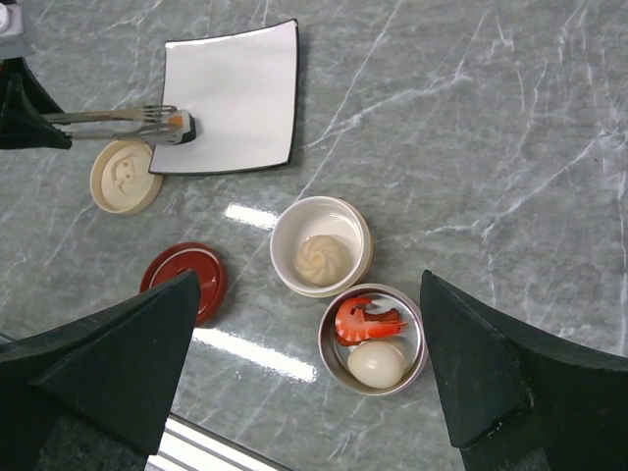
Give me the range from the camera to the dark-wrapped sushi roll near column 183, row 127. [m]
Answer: approx. 0.54 m
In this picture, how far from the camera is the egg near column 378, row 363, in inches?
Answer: approx. 16 in
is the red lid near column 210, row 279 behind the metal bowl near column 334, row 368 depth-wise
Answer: yep
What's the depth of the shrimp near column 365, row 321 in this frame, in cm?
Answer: approx. 41 cm
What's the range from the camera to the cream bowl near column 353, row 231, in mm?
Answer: approx. 462 mm
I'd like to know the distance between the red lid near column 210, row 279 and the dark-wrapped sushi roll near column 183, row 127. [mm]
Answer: approx. 216 mm
